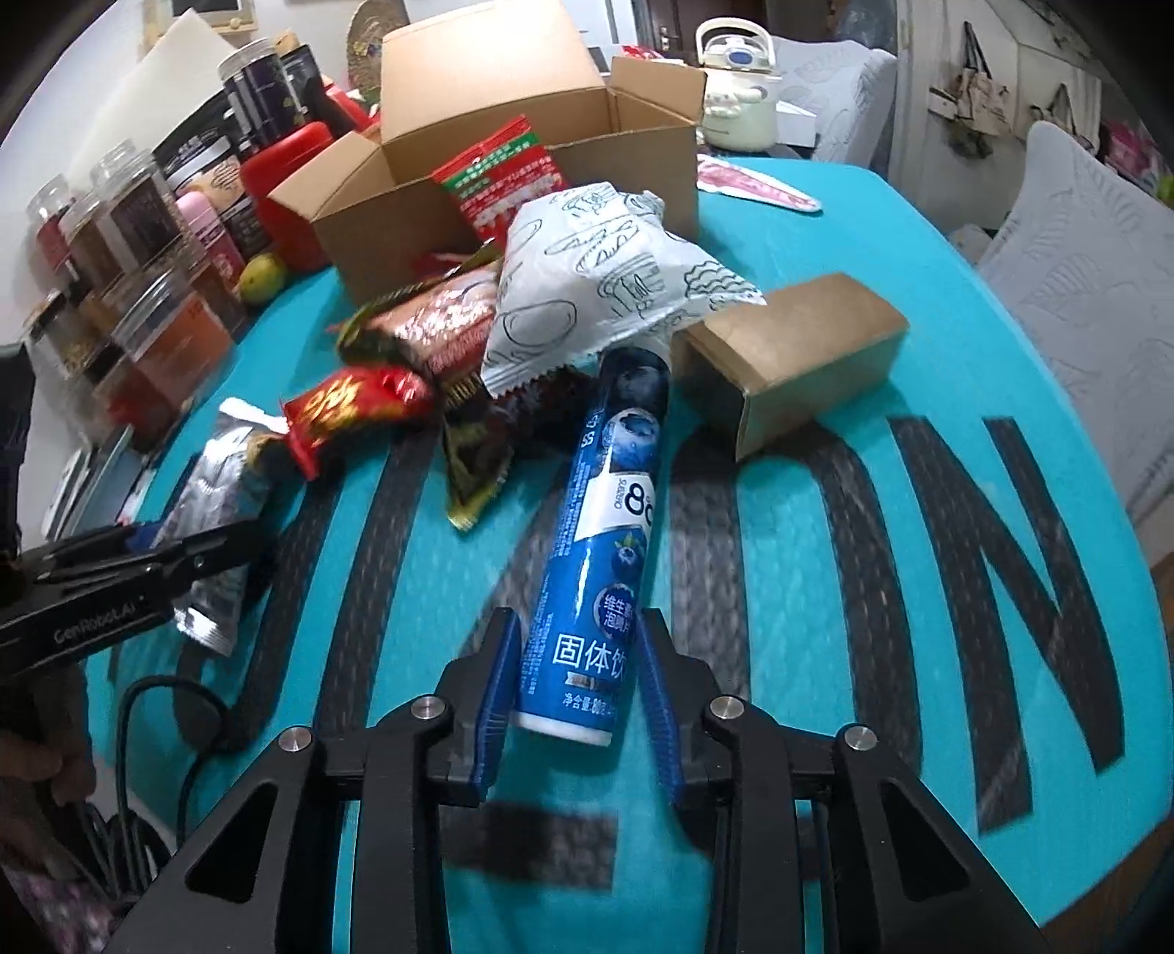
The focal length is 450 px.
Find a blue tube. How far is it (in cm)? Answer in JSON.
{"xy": [602, 558], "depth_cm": 11.8}
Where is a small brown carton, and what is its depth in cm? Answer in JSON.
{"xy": [800, 353], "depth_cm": 13.9}
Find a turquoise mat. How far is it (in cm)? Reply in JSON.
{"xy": [911, 251], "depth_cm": 22.4}
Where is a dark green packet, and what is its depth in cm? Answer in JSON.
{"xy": [470, 470], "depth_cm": 16.2}
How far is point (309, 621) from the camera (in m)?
0.153
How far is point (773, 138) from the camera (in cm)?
38.4
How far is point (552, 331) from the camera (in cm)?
12.9
